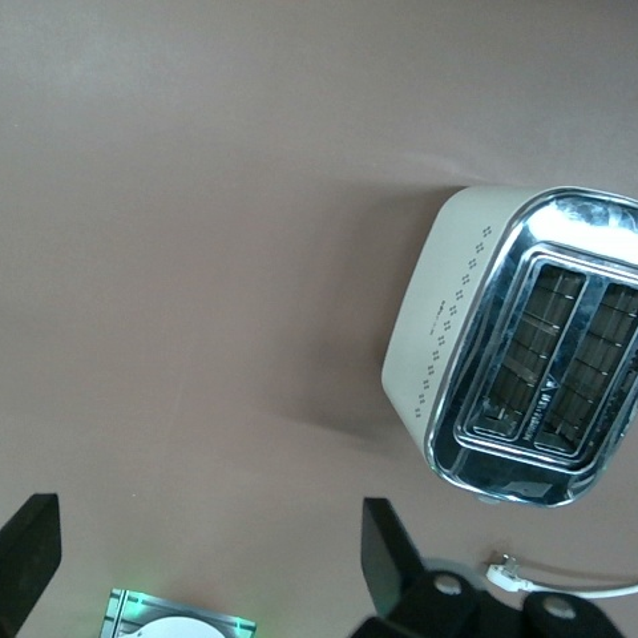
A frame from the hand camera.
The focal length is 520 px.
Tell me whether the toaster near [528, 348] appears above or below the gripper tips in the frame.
In the frame, the toaster near [528, 348] is above the gripper tips.

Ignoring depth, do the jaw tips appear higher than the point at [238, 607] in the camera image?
Yes.

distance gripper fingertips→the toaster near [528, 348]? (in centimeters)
It measures 34.5 centimeters.

